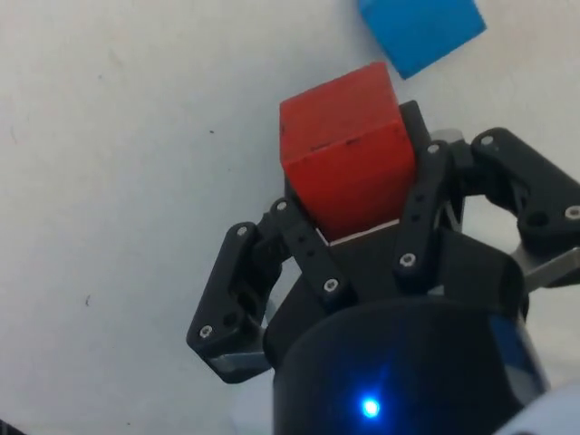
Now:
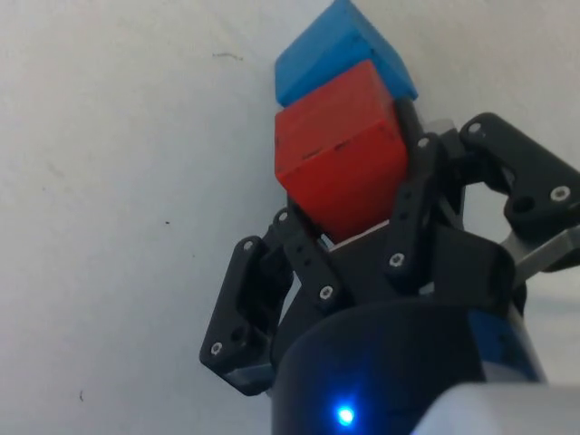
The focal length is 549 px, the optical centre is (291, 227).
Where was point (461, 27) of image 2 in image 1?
out of view
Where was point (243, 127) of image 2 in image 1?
[304, 44]
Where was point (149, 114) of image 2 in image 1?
[218, 16]
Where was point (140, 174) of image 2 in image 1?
[196, 77]
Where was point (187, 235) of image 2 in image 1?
[227, 147]
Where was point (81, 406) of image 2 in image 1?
[84, 311]
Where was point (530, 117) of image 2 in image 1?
[568, 77]
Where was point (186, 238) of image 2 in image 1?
[225, 151]
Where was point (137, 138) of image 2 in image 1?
[202, 39]
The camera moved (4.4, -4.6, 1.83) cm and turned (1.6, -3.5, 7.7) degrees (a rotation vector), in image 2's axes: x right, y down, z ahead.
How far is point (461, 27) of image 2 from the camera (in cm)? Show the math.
In image 1: out of view, so can't triangulate
Depth by eye ≈ 30.0 cm
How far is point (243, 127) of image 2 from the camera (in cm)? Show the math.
In image 1: (304, 44)
Lens distortion: small
Corrected for the turn = (304, 44) rotated by (-1.6, 3.5, -7.7) degrees = (314, 58)
Parallax in x = 314 - 243 = 71 px
Pixels from centre = 314 - 291 = 23 px
Depth = (focal length * move right - pixels from centre * move ahead) / parallax = (549 * 4.4 - 23 * 1.83) / 71 = (2415.6 - 42.09) / 71 = 2373.51 / 71 = 33.4 cm
